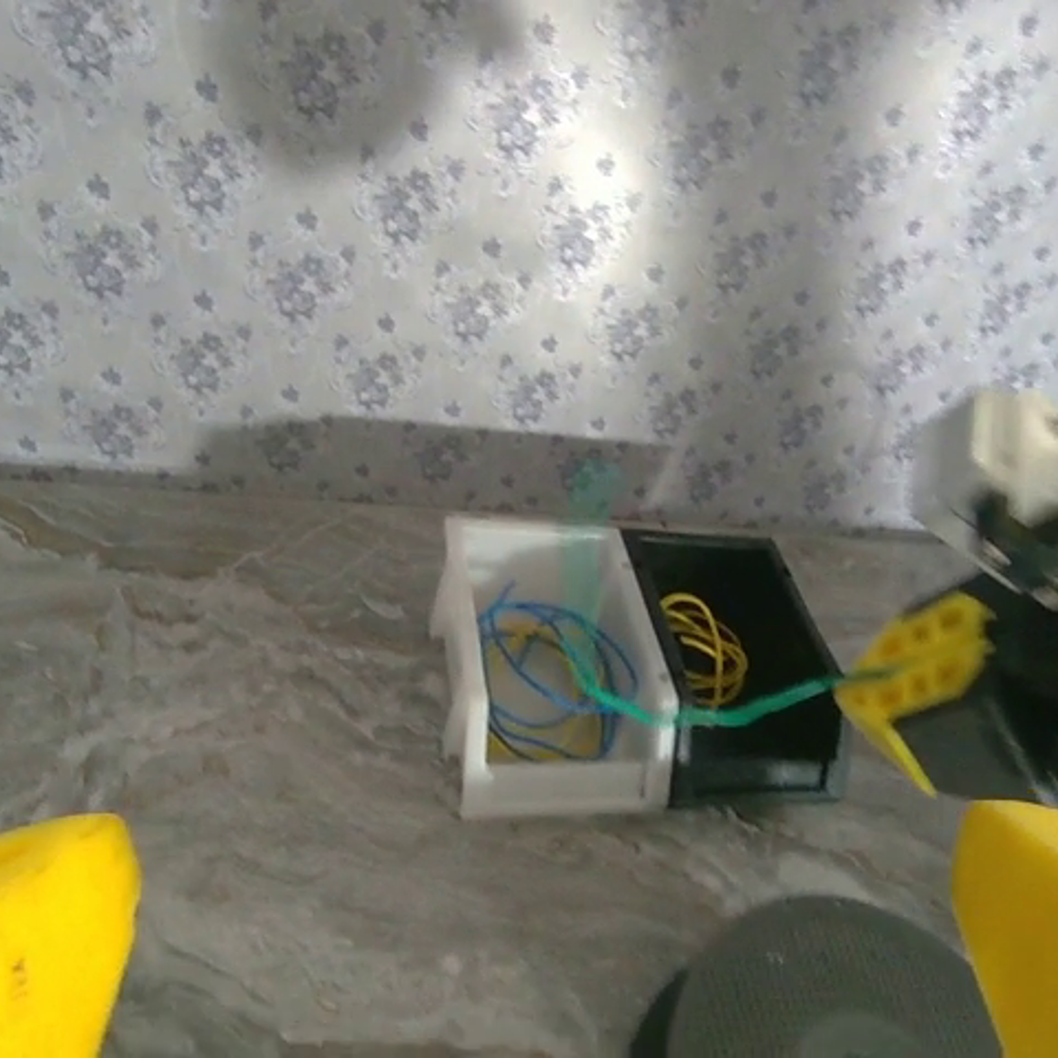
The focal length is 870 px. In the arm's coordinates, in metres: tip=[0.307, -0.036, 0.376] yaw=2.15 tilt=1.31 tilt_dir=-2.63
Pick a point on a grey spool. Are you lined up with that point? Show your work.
Grey spool: pixel (812, 975)
Where the gripper would land if lowered vertically: below the image
Error right in the image ≈ 0.212 m
Error up in the image ≈ 0.123 m
Image right, in the arm's axes = (cos(yaw), sin(yaw)) = (cos(2.15), sin(2.15)) = (-0.547, 0.837)
Image up, in the arm's axes = (-sin(yaw), cos(yaw)) = (-0.837, -0.547)
Move = error right × image right + error up × image up = 0.212 × (-0.547, 0.837) + 0.123 × (-0.837, -0.547) = (-0.219, 0.110) m
Goal = tip + move = (0.307, -0.036) + (-0.219, 0.110) = (0.088, 0.074) m
Distance to move = √((-0.219)² + 0.110²) = 0.245 m
Lined up (within 0.02 m)? 0.245 ≥ 0.02, so no
